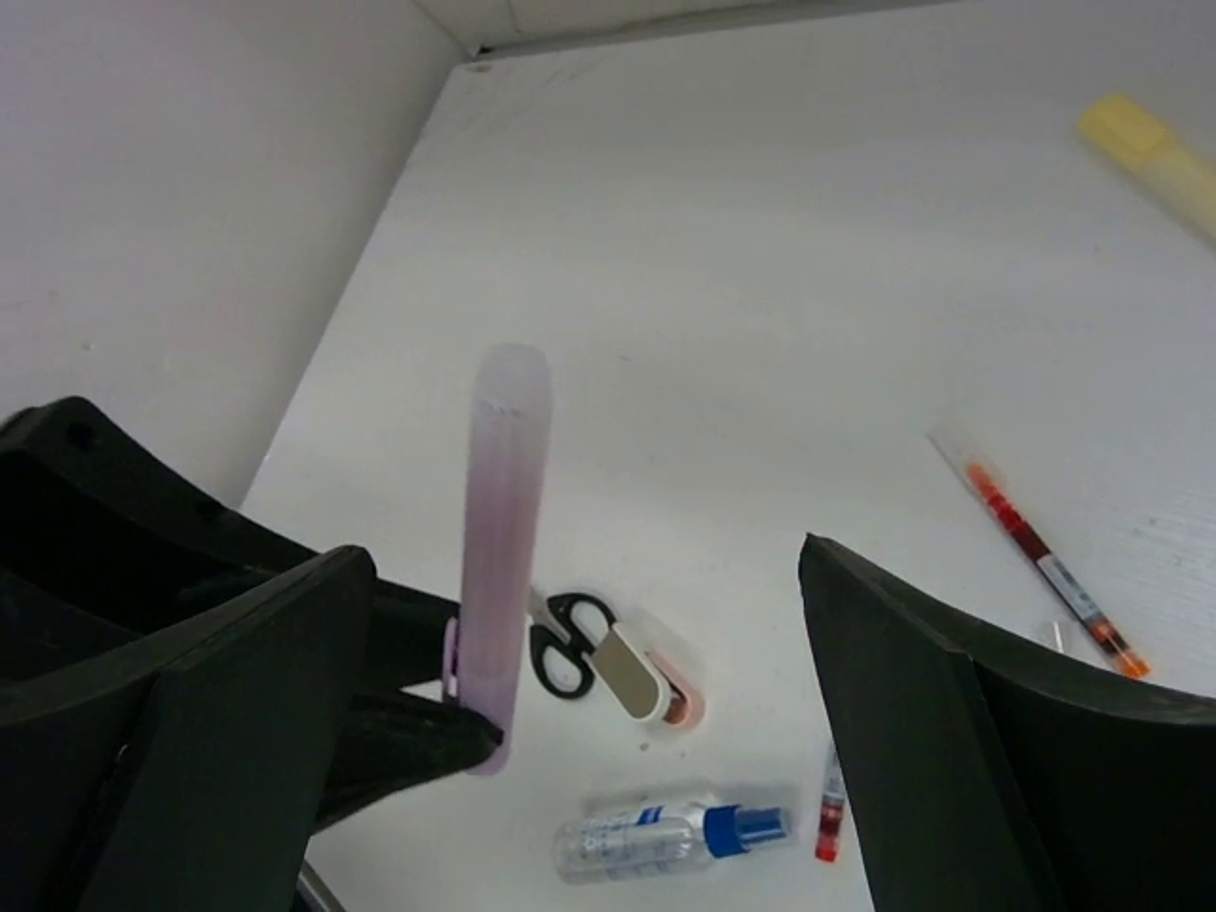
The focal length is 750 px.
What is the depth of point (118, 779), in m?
0.073
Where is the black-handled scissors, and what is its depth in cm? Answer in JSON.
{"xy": [563, 641], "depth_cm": 46.6}
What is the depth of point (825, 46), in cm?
50.5
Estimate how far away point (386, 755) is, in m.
0.166
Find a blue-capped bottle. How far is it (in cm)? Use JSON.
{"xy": [677, 836], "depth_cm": 36.1}
